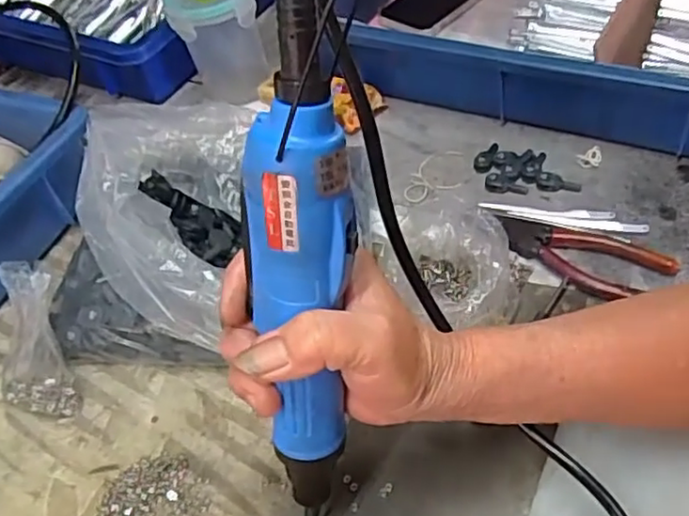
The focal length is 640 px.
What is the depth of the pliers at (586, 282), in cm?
45.0
